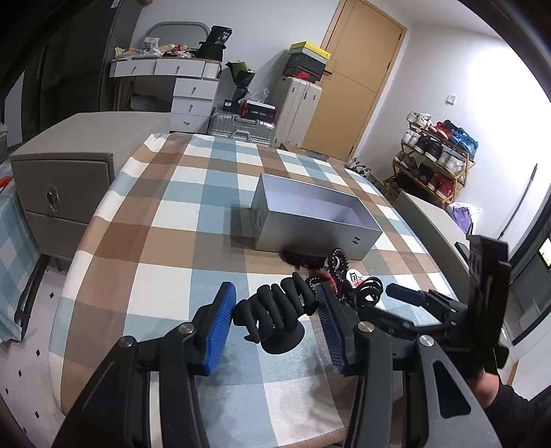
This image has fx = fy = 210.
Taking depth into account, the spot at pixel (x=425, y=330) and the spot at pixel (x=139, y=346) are 18.5 centimetres apart.
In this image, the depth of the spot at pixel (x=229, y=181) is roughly 38.6 centimetres.
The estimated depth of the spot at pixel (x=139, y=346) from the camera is 6.3 centimetres.
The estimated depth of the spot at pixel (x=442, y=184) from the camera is 115.0 centimetres.
